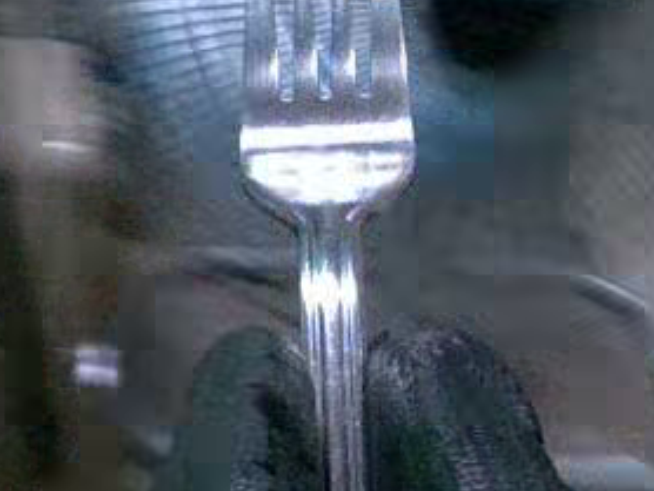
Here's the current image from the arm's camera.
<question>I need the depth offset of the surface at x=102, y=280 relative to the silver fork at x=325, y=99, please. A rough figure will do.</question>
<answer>70 centimetres</answer>
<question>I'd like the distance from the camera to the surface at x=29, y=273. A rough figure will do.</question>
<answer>81 centimetres</answer>
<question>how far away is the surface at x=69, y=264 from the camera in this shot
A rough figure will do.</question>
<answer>82 centimetres</answer>
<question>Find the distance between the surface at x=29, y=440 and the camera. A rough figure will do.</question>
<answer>82 centimetres</answer>
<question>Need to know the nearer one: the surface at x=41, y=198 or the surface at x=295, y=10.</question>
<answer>the surface at x=295, y=10</answer>
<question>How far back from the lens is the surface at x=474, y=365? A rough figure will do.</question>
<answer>8 centimetres</answer>
